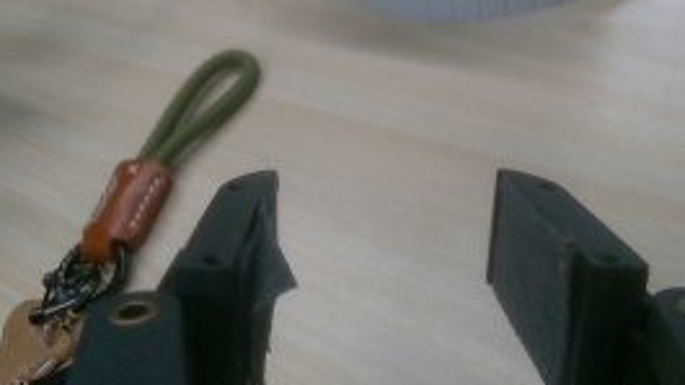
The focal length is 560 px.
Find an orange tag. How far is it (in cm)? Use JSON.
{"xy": [120, 220], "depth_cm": 20.3}
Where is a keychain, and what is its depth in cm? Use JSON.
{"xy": [40, 334], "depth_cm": 18.6}
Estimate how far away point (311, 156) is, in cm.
21.4
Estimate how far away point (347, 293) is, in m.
0.17
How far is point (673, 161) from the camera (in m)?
0.17
